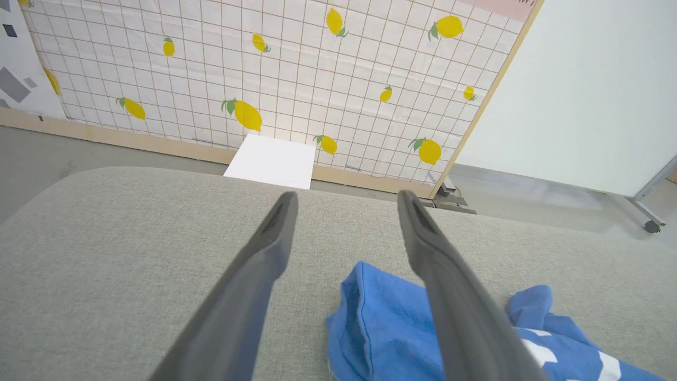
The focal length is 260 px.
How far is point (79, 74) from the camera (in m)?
0.675
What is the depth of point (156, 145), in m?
0.824
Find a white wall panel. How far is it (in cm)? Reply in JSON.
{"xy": [593, 85], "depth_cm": 92.1}
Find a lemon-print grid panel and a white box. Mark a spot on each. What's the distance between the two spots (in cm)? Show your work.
Lemon-print grid panel: pixel (296, 74), depth ≈ 69.6 cm
White box: pixel (272, 162), depth ≈ 73.0 cm
Offset in the image plane ≈ 24.7 cm
Depth offset = 73.0 − 69.6 = 3.4 cm
Distance = √(offset in the image plane² + depth offset²) = √(24.7² + 3.4²) = 24.9 cm
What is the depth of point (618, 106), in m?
0.973
